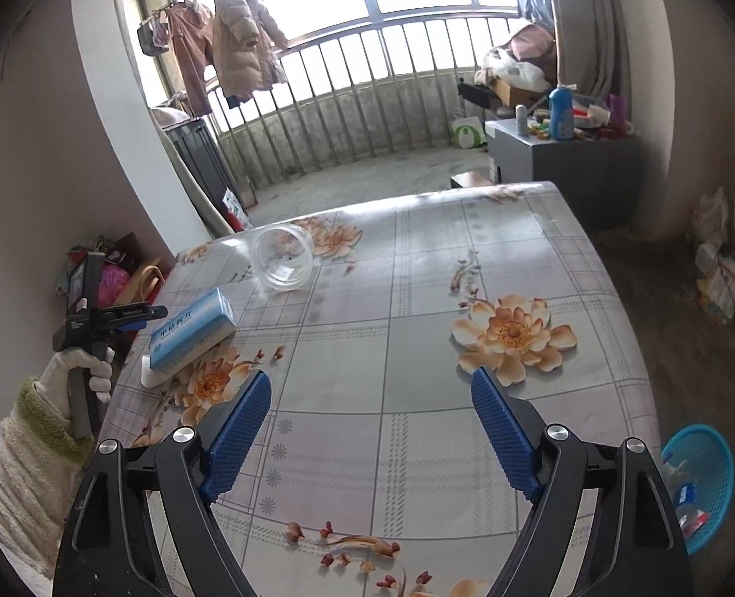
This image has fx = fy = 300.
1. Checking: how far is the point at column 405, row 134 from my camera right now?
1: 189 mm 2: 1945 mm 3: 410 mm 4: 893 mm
2
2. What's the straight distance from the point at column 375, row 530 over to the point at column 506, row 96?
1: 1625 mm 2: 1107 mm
1
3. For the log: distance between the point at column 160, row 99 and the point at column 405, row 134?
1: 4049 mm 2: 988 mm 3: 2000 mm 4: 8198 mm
3
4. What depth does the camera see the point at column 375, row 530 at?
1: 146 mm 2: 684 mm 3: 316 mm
1
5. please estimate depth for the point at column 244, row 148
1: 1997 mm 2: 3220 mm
1
